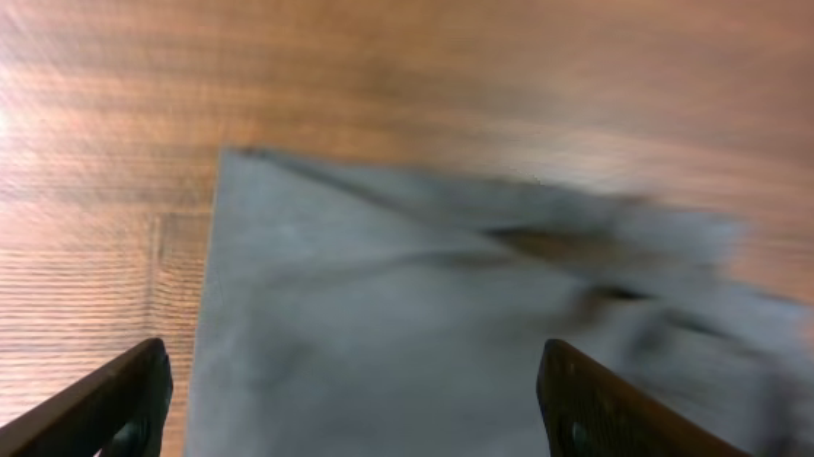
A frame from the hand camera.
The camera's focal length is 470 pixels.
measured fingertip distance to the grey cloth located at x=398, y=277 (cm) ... 9
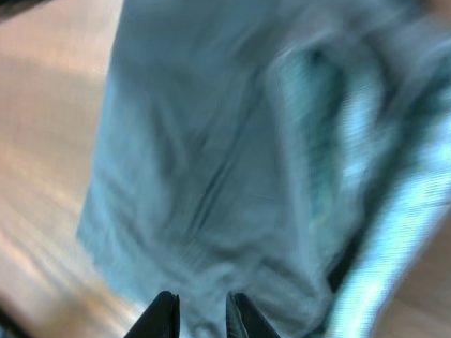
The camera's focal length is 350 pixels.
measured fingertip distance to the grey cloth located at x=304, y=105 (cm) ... 19
